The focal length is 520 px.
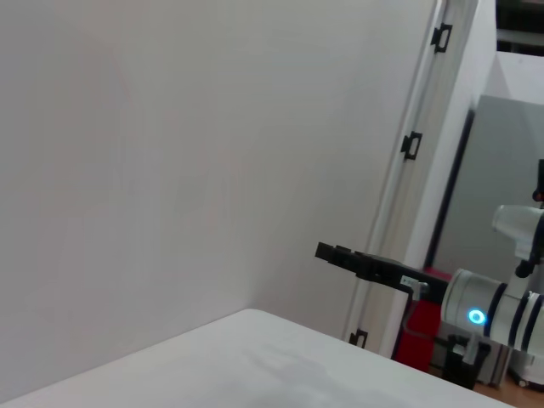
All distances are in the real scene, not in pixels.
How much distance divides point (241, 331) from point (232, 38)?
408 millimetres

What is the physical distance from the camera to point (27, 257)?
426 millimetres

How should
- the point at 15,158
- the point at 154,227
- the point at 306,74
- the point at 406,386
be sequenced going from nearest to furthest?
the point at 15,158 → the point at 154,227 → the point at 406,386 → the point at 306,74

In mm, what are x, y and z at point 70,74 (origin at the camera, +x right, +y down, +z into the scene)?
(-155, -104, 413)

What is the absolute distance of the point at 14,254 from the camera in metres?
0.414

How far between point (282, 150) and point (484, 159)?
2.006 m

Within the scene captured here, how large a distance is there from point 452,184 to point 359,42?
68.37 inches

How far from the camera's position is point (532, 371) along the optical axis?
2.952 metres

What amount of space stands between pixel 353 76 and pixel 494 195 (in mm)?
1753

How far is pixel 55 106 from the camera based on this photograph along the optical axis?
40.7 cm

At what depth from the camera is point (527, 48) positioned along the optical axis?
11.215 ft

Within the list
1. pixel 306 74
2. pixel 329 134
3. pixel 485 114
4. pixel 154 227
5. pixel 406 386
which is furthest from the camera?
pixel 485 114

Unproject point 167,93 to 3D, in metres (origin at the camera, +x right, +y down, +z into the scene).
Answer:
(-0.101, -0.116, 0.534)

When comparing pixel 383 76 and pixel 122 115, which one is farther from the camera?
pixel 383 76

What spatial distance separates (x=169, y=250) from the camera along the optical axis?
0.612 m

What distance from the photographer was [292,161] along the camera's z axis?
0.874m

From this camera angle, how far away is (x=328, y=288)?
1276mm

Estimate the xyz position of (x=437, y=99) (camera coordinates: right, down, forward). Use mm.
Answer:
(661, -416, 2018)

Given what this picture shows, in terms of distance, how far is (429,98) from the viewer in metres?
2.026

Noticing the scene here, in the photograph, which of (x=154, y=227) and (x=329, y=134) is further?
(x=329, y=134)

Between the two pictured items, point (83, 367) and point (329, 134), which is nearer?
point (83, 367)

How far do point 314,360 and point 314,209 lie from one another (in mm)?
383

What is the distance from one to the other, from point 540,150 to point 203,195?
2.303 m
